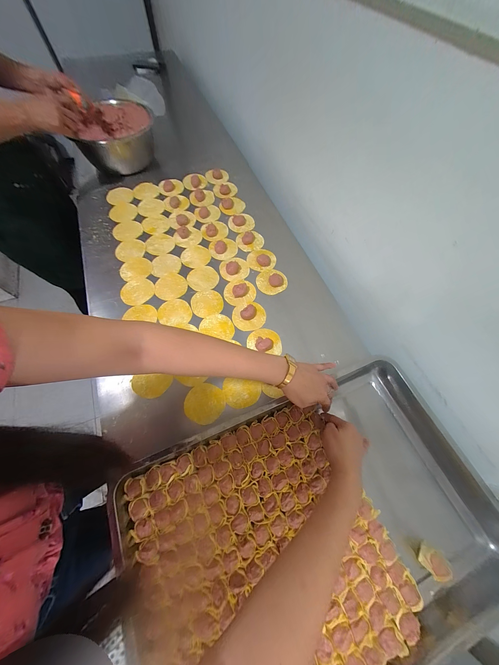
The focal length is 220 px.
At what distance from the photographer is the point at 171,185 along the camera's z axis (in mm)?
736

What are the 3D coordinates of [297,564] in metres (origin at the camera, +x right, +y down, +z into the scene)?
(0.051, 0.247, 0.232)

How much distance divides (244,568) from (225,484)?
0.376 feet

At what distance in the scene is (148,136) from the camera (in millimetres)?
757

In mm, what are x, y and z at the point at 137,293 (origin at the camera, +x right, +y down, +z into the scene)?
(-291, -102, 566)

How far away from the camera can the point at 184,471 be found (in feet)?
1.247

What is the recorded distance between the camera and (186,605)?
316mm

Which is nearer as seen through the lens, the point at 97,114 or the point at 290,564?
the point at 290,564

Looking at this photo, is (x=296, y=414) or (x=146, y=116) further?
(x=146, y=116)

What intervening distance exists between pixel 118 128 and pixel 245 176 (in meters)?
0.449

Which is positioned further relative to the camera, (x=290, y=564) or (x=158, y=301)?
(x=158, y=301)

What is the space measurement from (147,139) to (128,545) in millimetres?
1106

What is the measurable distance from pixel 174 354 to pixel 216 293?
0.319 m

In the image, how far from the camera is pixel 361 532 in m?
0.351

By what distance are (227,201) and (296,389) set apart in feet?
2.118

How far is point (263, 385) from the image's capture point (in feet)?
1.576

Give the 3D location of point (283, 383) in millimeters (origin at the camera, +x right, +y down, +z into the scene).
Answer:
(54, 82, 349)

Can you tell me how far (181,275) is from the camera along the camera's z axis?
59.5 centimetres

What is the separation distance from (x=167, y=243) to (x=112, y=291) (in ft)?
0.688

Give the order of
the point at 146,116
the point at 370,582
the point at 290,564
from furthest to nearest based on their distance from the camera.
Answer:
the point at 146,116 → the point at 370,582 → the point at 290,564

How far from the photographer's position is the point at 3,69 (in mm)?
633

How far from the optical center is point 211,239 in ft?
2.137

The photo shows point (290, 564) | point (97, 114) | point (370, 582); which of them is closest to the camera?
point (290, 564)
